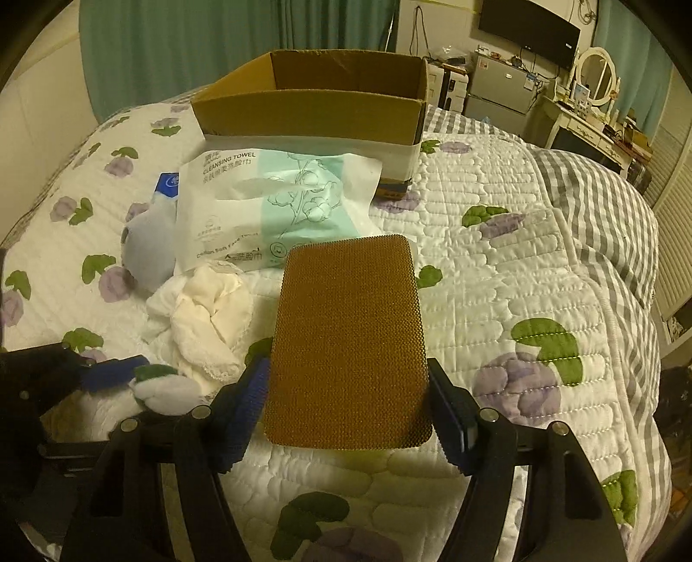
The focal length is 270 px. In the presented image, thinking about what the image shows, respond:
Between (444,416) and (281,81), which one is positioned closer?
(444,416)

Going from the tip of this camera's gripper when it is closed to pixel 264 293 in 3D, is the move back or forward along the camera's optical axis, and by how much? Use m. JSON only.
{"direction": "forward", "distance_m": 0.070}

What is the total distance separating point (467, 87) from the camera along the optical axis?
1132 millimetres

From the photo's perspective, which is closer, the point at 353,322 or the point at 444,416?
the point at 444,416

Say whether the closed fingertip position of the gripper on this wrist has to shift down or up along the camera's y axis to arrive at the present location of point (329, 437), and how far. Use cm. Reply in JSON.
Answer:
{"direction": "down", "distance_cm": 2.1}

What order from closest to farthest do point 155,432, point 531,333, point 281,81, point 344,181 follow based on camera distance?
point 155,432 < point 531,333 < point 344,181 < point 281,81

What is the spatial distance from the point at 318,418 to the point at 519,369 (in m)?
0.101

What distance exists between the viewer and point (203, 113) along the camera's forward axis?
7.29 inches

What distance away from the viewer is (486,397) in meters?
0.113

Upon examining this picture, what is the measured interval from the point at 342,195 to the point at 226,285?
0.111 metres

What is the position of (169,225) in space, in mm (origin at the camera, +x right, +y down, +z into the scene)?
(-143, -53, 179)

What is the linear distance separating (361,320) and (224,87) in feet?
0.958

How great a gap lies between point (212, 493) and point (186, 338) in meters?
0.120

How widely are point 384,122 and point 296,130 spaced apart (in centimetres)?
7.6

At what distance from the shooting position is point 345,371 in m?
0.107

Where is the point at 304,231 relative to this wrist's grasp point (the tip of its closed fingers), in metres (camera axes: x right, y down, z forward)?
(-0.030, -0.077, 0.052)

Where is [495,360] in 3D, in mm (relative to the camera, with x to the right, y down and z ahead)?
(79, 37, 121)

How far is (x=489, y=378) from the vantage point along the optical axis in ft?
0.385

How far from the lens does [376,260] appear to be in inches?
5.31

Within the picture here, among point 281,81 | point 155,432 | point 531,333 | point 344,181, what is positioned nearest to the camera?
point 155,432

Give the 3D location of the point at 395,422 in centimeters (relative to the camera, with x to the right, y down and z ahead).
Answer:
(1.9, 5.0, 9.2)

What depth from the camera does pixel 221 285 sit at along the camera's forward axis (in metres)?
0.170

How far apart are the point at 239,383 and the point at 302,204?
0.128 meters

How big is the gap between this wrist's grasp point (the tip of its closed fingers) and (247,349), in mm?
85

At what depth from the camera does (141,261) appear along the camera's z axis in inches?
6.58

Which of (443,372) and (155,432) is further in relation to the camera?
(443,372)

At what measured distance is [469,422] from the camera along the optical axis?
0.068 metres
